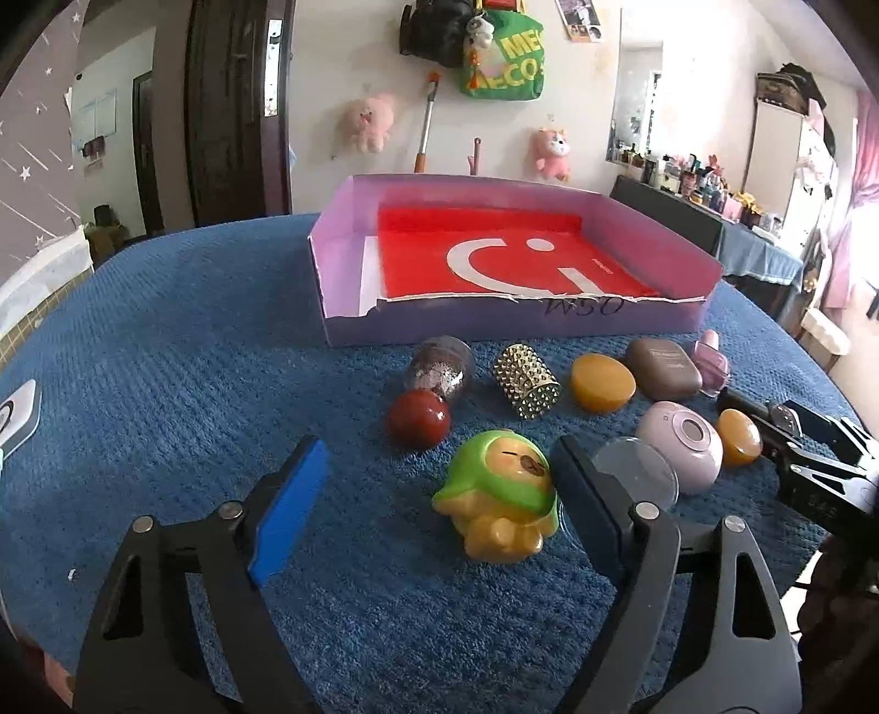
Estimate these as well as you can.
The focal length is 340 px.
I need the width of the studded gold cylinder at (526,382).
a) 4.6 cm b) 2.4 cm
b
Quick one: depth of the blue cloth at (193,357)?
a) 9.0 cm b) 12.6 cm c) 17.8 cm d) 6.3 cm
c
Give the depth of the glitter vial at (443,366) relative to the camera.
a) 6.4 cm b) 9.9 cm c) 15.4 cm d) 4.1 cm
c
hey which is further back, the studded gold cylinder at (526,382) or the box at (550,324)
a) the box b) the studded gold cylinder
a
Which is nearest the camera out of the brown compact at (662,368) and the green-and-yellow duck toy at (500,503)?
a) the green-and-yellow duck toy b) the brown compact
a
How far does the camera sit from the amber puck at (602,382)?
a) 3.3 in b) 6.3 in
b
